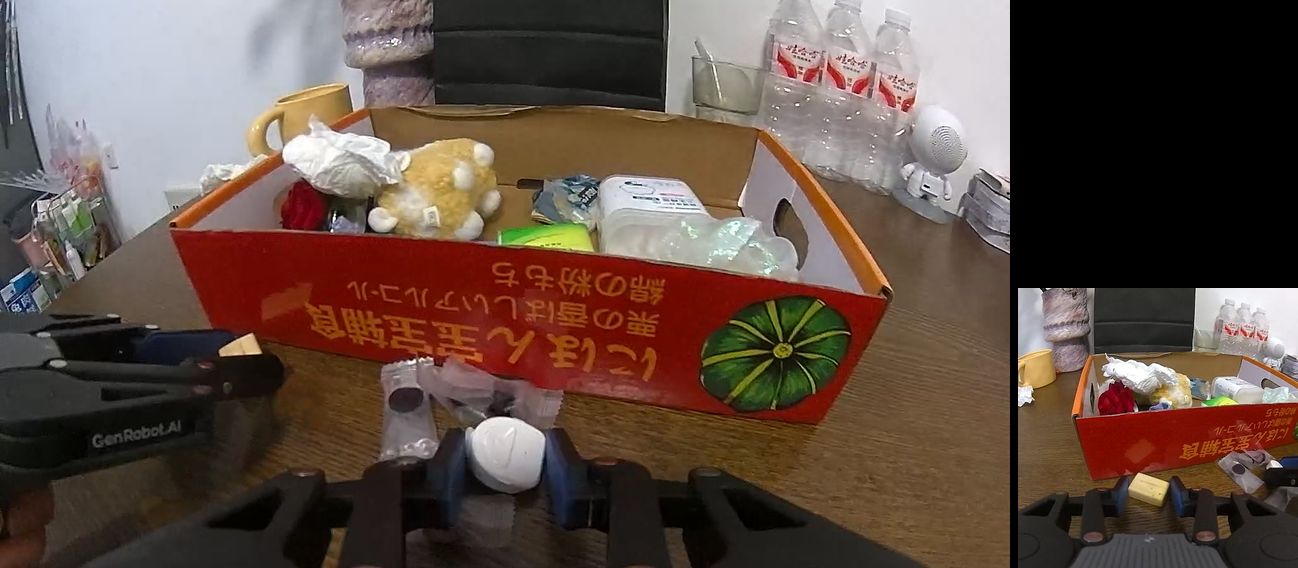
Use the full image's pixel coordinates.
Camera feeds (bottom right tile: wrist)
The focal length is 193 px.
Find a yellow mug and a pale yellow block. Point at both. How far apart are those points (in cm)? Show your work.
Yellow mug: at (1034, 369), depth ≈ 36.7 cm
Pale yellow block: at (1148, 488), depth ≈ 15.7 cm
Gap in the image plane ≈ 32.8 cm
Depth gap = 36.7 − 15.7 = 21.0 cm
Total distance = √(gap in the image plane² + depth gap²) = √(32.8² + 21.0²) = 38.9 cm
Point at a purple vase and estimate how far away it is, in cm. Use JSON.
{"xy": [1066, 328], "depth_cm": 40.4}
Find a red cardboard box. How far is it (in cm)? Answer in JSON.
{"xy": [1177, 439], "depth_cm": 16.8}
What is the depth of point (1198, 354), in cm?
36.1
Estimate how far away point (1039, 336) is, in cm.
50.3
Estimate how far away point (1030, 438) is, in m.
0.236
